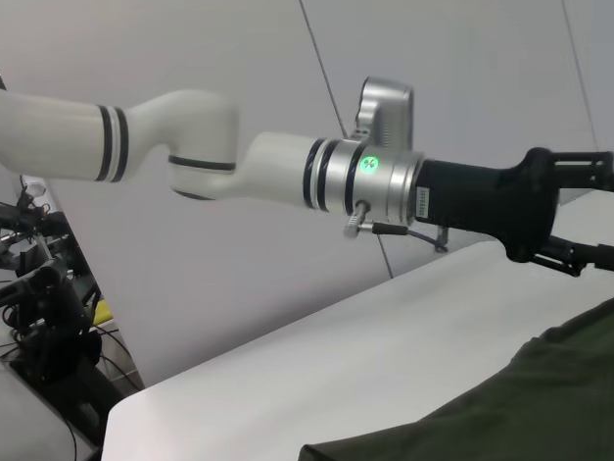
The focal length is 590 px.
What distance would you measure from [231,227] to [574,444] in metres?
0.542

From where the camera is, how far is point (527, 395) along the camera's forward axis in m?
0.481

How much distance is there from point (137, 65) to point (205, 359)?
41.6 cm

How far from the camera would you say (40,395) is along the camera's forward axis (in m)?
1.671

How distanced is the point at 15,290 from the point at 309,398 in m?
1.133

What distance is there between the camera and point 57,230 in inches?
66.79

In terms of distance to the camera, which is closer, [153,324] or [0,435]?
[153,324]

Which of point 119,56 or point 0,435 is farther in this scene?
point 0,435

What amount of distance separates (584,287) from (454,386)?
0.668 feet

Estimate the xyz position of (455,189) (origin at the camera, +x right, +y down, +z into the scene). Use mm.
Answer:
(115, -32, 459)

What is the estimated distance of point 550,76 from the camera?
90.1cm

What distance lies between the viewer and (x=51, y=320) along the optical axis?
1.560 metres

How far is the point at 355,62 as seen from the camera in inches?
32.76

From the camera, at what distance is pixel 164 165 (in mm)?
804

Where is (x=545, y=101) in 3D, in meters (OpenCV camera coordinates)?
(0.364, -0.196, 0.907)

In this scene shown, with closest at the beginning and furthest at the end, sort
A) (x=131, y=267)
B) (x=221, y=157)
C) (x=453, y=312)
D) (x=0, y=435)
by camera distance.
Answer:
(x=221, y=157) → (x=453, y=312) → (x=131, y=267) → (x=0, y=435)

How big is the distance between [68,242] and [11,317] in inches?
11.22

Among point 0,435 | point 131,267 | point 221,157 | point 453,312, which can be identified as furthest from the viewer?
point 0,435

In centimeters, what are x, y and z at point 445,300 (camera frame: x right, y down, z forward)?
(17.3, 8.8, 74.3)

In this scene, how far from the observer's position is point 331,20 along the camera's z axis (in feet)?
2.667

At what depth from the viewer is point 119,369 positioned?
198.8 cm

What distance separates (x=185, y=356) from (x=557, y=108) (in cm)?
67.2
